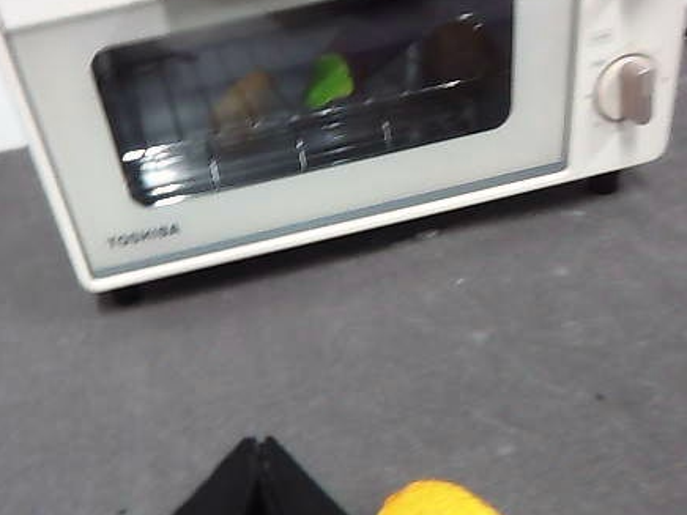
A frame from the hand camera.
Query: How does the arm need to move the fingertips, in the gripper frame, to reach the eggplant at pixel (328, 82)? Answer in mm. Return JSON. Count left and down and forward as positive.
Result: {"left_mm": -38, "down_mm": -54, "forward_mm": 312}
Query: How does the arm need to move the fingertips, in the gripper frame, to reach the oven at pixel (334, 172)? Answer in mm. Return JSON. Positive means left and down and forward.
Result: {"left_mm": -43, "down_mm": -5, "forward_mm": 312}
